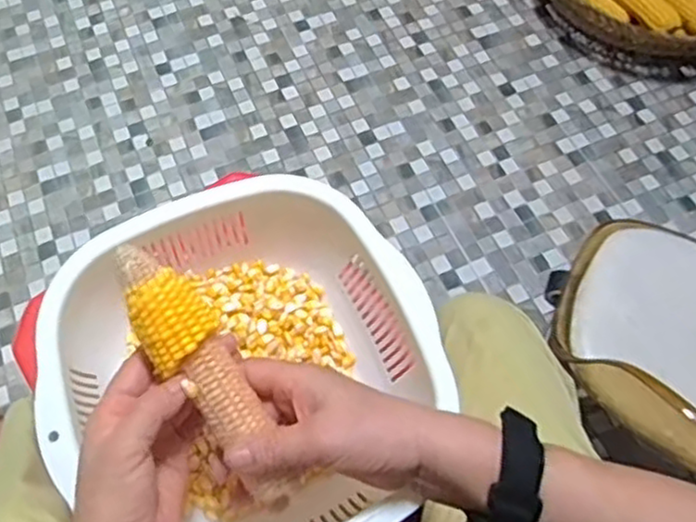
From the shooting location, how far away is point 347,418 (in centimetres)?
43.0

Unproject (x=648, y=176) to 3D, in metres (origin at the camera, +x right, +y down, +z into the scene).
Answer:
(0.517, -0.159, 1.277)

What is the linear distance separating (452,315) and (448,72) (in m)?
0.780

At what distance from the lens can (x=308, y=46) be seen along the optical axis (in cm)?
132.9

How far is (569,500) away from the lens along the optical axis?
0.427 metres

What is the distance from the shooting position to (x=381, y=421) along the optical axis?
43.3 centimetres

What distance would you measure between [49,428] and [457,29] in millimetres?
1176

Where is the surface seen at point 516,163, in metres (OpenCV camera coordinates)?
(0.296, -0.183, 1.271)

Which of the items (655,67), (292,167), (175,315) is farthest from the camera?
(655,67)

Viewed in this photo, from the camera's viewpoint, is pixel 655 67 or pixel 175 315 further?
pixel 655 67

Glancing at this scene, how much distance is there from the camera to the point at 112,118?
1209 mm

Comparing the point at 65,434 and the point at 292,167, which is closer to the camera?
the point at 65,434

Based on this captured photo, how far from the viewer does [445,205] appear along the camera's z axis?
1218 millimetres

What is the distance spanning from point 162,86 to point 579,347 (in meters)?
0.836

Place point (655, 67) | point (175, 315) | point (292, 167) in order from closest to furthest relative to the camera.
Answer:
point (175, 315) < point (292, 167) < point (655, 67)

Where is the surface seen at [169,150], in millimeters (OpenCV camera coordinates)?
(-323, -201, 1198)

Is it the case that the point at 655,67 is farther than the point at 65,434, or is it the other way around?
the point at 655,67

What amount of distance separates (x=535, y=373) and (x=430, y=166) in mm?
641

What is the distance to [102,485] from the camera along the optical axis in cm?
39.2

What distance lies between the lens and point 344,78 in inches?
51.75

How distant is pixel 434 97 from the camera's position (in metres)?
1.313

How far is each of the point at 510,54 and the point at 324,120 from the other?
406 mm

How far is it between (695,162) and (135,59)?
3.436 ft
